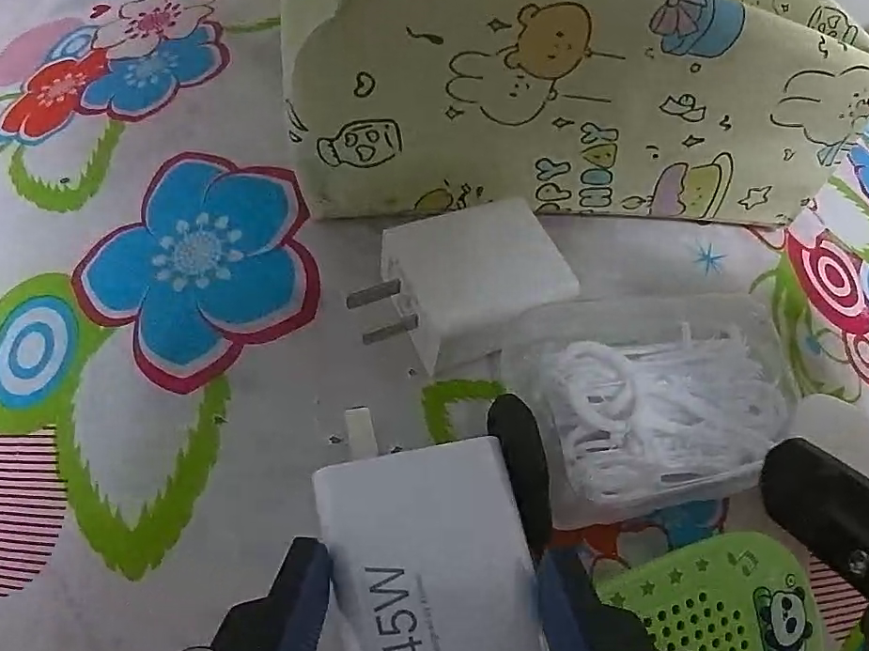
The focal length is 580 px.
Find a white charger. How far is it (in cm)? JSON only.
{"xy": [459, 274], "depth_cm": 15.5}
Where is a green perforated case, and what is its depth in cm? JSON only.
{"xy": [726, 601], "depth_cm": 14.2}
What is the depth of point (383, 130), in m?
0.145
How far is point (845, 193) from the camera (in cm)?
23.4
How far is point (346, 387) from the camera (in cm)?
16.5
